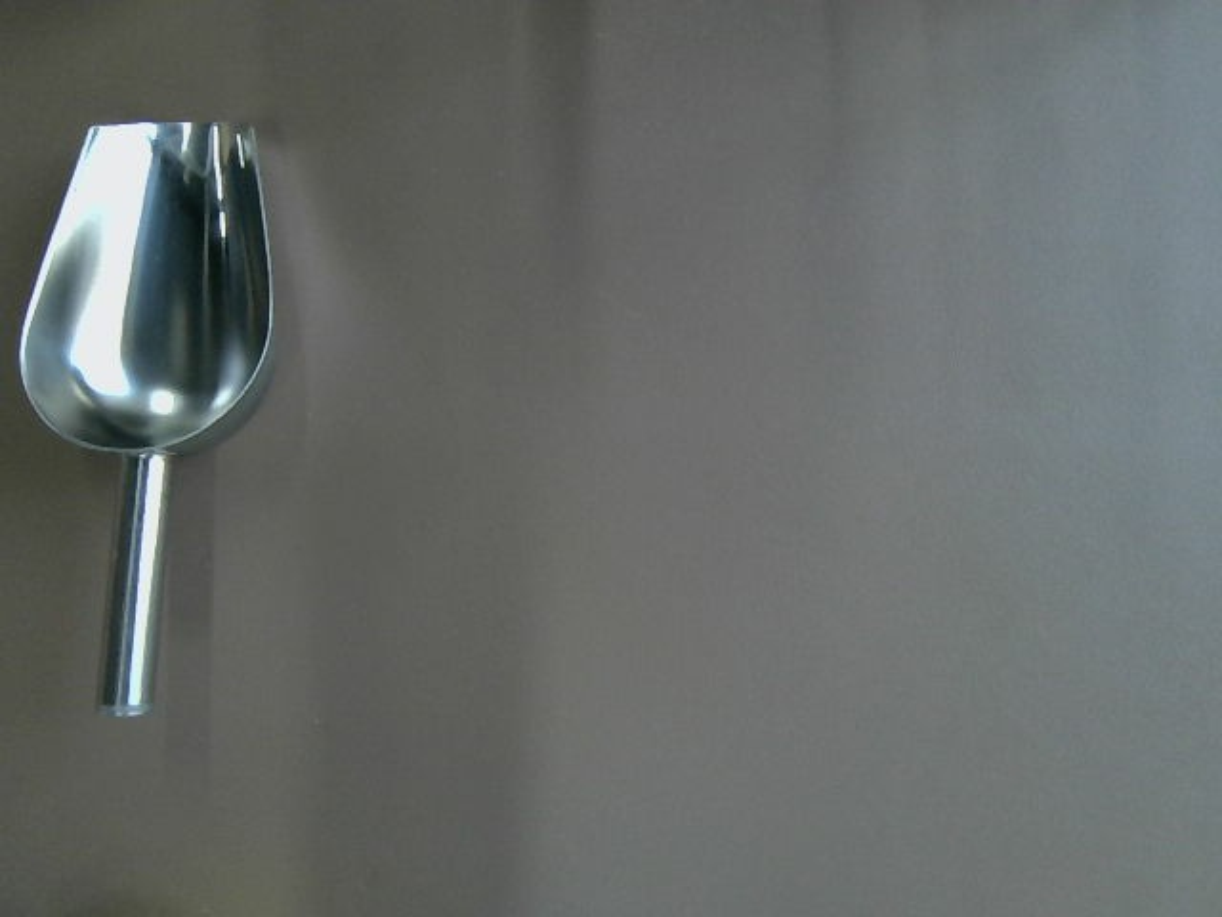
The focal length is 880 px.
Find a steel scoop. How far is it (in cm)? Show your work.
Pixel: (146, 335)
Edge pixels: (146, 123), (146, 711)
Size in the image = 711 - 123 = 588 px
Physical size ~ 23.2 cm
Depth = focal length * physical size / size in the image = 880 * 23.2 / 588 = 34.7 cm
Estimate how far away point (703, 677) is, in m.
0.357
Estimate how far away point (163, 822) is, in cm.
36.4
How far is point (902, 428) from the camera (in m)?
0.357
